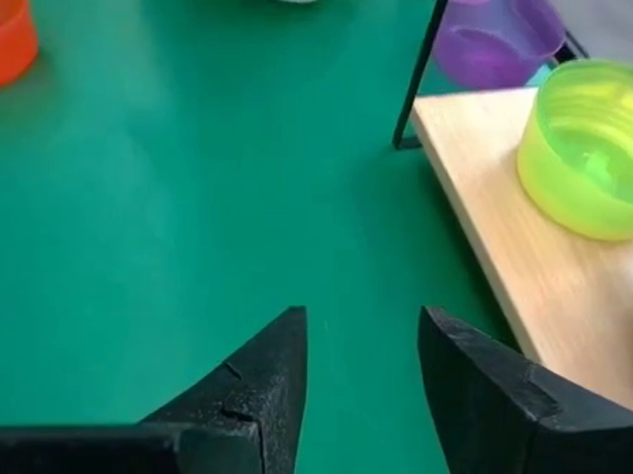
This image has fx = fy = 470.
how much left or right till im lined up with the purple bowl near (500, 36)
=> 14.1 centimetres right, approximately.
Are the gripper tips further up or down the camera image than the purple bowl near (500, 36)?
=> In the camera image, the gripper tips appear further down.
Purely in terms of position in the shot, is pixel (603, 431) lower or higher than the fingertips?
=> Pixel (603, 431) is lower in the shot.
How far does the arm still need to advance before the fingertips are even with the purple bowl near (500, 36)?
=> Close to 38.3 centimetres.
